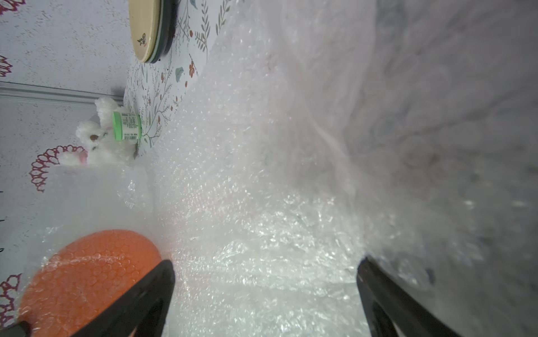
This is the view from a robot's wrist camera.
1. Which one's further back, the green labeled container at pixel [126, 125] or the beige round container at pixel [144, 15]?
green labeled container
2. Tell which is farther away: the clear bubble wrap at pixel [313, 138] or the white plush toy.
white plush toy
